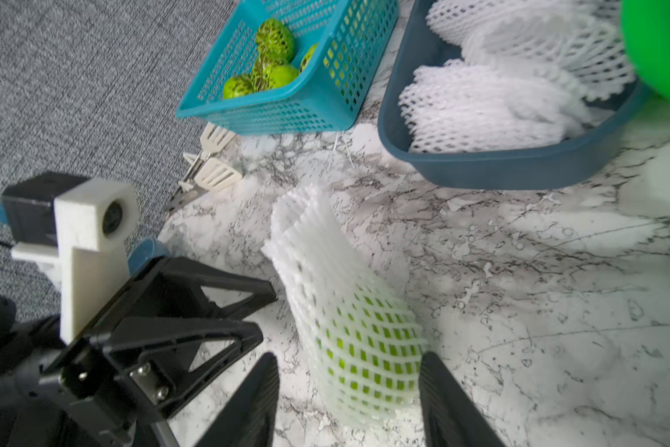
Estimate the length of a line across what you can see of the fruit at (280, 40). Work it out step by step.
Physical size: about 6.8 cm
Edge pixels: (256, 34), (294, 44)
Size in the image = sqrt((294 - 256)^2 + (44 - 34)^2) = 39 px
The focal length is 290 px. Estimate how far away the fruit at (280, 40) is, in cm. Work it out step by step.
Depth = focal length * physical size / size in the image = 290 * 6.8 / 39 = 50.6 cm
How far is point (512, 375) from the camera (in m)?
0.18
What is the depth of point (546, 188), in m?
0.21
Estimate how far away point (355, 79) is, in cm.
35.6
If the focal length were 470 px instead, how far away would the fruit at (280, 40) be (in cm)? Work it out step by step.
Depth = focal length * physical size / size in the image = 470 * 6.8 / 39 = 81.9 cm
